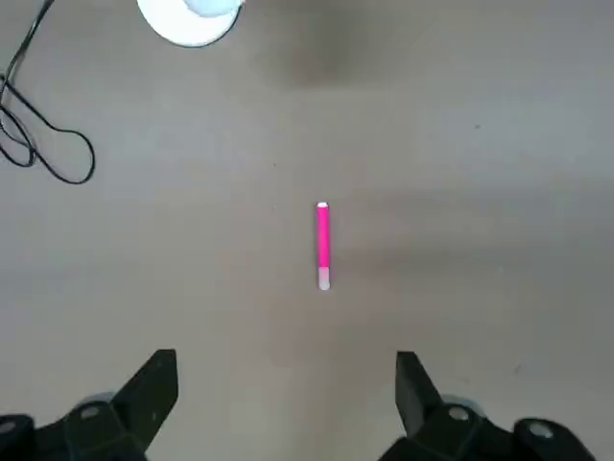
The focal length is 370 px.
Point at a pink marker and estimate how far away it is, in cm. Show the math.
Location: (322, 206)
Opposite edges: (323, 202), (325, 290)
Span in pixels = √((325 − 323)² + (290 − 202)²) = 88 px
Actual span ≈ 13.5 cm
Distance from the camera = focal length × actual span ÷ span in pixels = 370 × 13.5 ÷ 88 = 56.8 cm
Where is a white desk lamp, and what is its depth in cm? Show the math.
Location: (188, 23)
Opposite edges: (149, 23), (234, 23)
Span in pixels = 234 − 149 = 85 px
Actual span ≈ 11.5 cm
Distance from the camera = focal length × actual span ÷ span in pixels = 370 × 11.5 ÷ 85 = 50.1 cm
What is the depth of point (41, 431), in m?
0.10
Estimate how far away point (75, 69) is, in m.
0.52
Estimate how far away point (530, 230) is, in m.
0.57
